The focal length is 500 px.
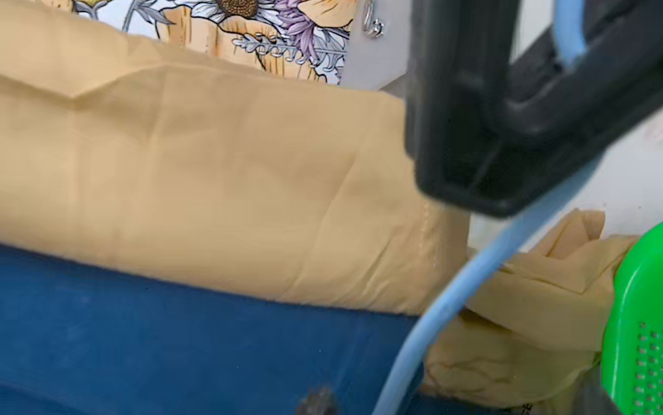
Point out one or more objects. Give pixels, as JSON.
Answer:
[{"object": "bare blue hanger", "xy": [408, 357]}]

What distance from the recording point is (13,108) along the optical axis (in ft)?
0.449

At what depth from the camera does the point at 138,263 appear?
0.539ft

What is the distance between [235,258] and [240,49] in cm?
50.1

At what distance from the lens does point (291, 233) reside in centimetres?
17.0

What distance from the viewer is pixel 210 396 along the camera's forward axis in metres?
0.184

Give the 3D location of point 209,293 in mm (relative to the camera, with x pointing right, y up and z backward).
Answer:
(-36, -24, -181)

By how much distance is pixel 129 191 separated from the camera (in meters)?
0.152

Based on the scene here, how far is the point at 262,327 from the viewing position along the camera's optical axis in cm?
18.5

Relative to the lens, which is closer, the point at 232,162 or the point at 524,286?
the point at 232,162

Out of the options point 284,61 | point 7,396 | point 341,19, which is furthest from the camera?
point 341,19

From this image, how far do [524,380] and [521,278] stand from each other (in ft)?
0.287

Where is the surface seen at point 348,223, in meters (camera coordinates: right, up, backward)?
(0.007, -0.004, -0.174)

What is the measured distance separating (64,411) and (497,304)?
187 mm

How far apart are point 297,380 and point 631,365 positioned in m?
0.230

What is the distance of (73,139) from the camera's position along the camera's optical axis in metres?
0.143

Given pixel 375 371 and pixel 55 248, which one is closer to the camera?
pixel 55 248

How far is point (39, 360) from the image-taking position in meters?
0.168
